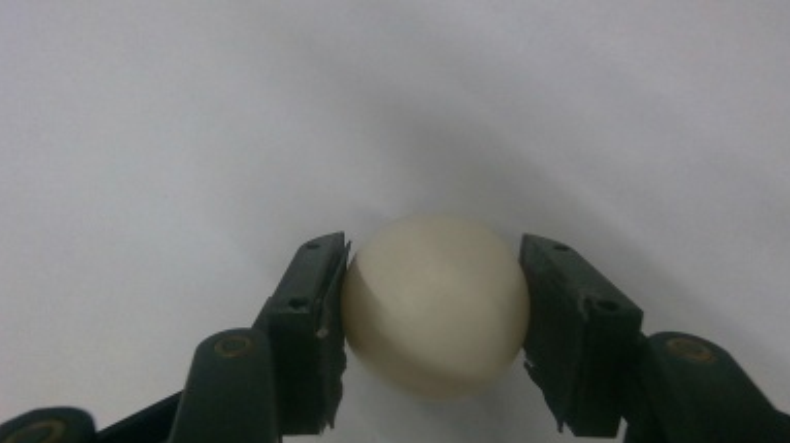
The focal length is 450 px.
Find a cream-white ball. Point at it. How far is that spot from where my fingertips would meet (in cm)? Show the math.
Where the fingertips would meet: at (422, 272), depth ~ 11.2 cm
Cream-white ball: at (436, 303), depth ~ 7.4 cm
Ahead = object depth - fingertip depth = 7.4 - 11.2 = -3.8 cm
Right of the fingertips ~ -0.1 cm
Down from the fingertips ~ 0.3 cm
Straight-line distance = sqrt(ahead**2 + right**2 + down**2) = sqrt((-3.8)**2 + (-0.1)**2 + 0.3**2) = 3.8 cm
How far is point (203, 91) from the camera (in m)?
0.147
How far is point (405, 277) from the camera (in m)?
0.076
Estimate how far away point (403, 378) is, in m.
0.083
